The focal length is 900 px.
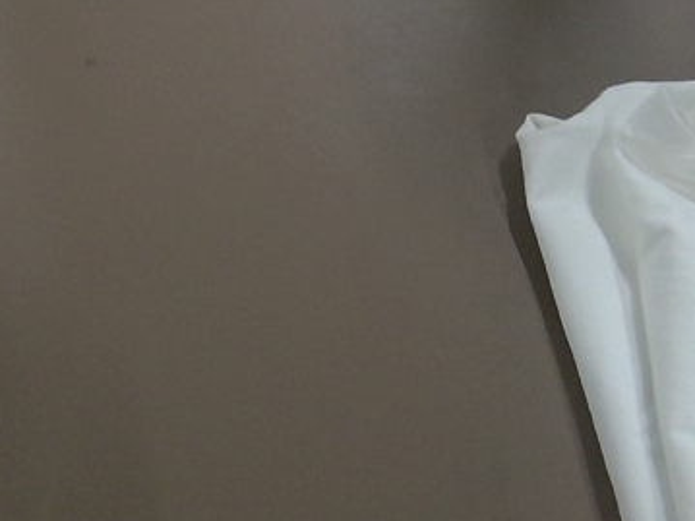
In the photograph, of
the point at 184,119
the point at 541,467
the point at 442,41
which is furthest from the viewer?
the point at 442,41

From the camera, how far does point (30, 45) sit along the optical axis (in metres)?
0.36

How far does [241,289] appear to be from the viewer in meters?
0.33

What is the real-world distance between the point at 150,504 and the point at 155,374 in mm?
43

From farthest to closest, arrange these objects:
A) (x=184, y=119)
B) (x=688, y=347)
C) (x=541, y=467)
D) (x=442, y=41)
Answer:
(x=442, y=41)
(x=184, y=119)
(x=688, y=347)
(x=541, y=467)

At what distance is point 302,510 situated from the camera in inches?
11.74

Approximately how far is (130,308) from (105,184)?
5.1cm

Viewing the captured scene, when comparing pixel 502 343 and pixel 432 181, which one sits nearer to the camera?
pixel 502 343

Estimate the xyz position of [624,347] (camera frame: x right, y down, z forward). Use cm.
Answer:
(10.1, 3.2, 32.9)

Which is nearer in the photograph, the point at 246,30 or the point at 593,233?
the point at 593,233

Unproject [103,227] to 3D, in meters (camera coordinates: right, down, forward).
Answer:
(-0.089, -0.012, 0.332)

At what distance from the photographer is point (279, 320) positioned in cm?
32.3

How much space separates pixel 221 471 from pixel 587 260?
6.12 inches

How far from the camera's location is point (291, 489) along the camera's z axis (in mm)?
300

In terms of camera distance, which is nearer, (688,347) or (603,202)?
(688,347)

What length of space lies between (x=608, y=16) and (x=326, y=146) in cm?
14.6

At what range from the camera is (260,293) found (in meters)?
0.33

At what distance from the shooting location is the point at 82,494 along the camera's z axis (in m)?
0.29

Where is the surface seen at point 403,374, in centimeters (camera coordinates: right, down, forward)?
(2.0, 4.0, 31.9)

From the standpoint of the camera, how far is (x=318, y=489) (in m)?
0.30

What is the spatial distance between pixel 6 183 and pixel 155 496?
12.9 centimetres

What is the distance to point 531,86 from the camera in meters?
0.38

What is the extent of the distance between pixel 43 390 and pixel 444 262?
0.486 ft
